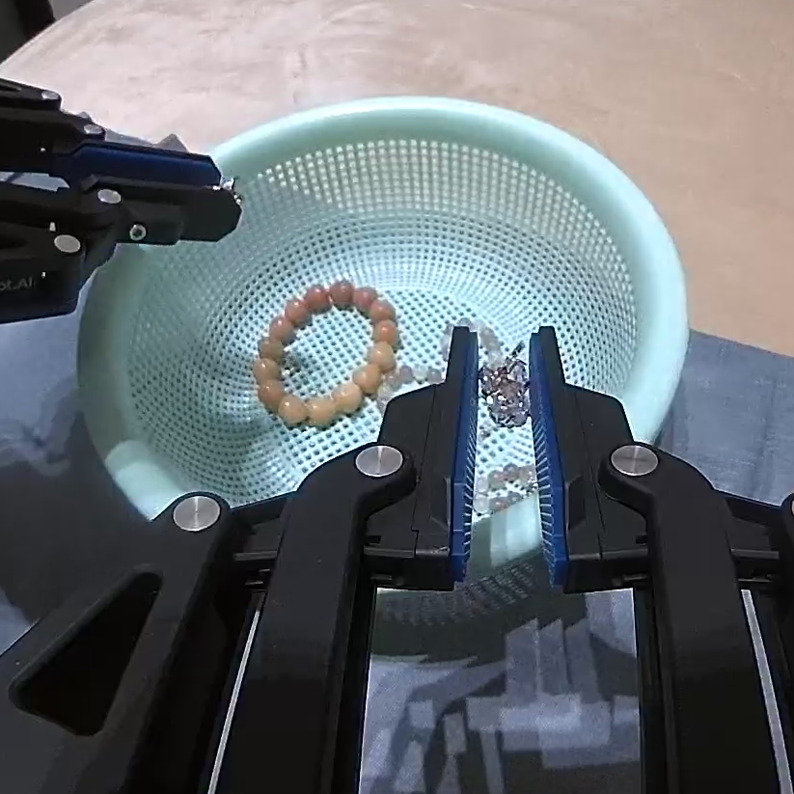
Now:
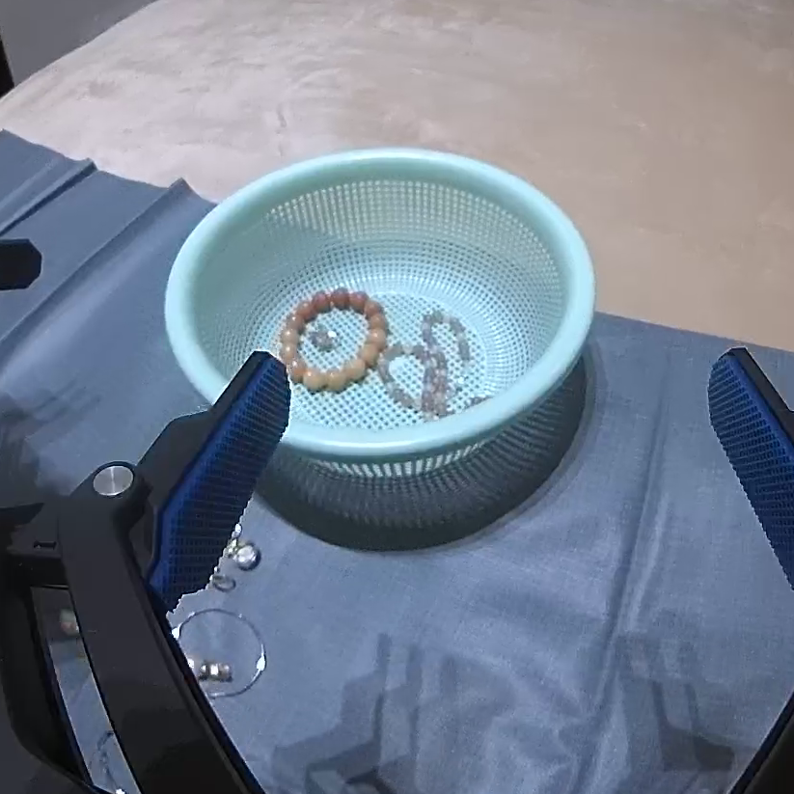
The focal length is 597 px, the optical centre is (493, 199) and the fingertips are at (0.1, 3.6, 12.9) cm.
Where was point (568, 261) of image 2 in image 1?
[651, 269]
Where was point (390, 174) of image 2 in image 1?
[418, 131]
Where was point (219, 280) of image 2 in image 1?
[189, 265]
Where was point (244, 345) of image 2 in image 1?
[212, 356]
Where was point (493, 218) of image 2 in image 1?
[545, 195]
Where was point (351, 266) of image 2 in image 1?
[359, 250]
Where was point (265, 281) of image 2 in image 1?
[246, 267]
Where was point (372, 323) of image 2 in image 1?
[379, 333]
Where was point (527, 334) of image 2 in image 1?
[584, 357]
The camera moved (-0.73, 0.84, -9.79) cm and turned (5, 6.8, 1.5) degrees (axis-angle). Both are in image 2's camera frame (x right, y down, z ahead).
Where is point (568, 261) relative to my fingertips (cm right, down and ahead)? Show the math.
Match in image 1: (651, 269)
Lens distortion: small
Corrected for the turn = (651, 269) rotated by (-5, -6.8, -1.5) degrees = (581, 317)
Shift in y = 317 - 261 = 56 px
Pixels from centre = 317 - 199 = 118 px
Depth = (focal length · move down - pixels from centre · move ahead) / shift = (597 · 0.84 - 118 · (-9.79)) / 56 = (501.48 - (-1155.22)) / 56 = 1656.7 / 56 = 29.6 cm
Right of the camera = (x - centre x) · depth / focal length = (568 - 493) · 29.6 / 597 = 3.7 cm
Down from the camera = (y - centre y) · depth / focal length = (261 - 199) · 29.6 / 597 = 3.1 cm
Offset = (right, down, depth) - fingertips = (3.7, 3.1, 29.6) - (0.1, 3.6, 12.9) = (3.6, -0.5, 16.7) cm
Between the fingers? no
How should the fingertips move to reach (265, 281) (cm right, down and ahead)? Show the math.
Match in image 1: (246, 267)
Lens distortion: large, but it mostly cancels out here
Corrected for the turn = (246, 267) rotated by (-5, -6.8, -1.5) degrees = (156, 334)
Shift in x = 156 - 265 = -109 px
Pixels from centre = 156 - 493 = -337 px
Depth = (focal length · move right - pixels from centre · move ahead) / shift = (597 · (-0.73) - (-337) · (-9.79)) / (-109) = (-435.81 - 3299.23) / (-109) = -3735.04 / (-109) = 34.3 cm
Right of the camera ≈ -13.9 cm
Down from the camera ≈ 5.0 cm
Offset = (right, down, depth) - fingertips = (-13.9, 5.0, 34.3) - (0.1, 3.6, 12.9) = (-14.0, 1.4, 21.4) cm
Between the fingers? no
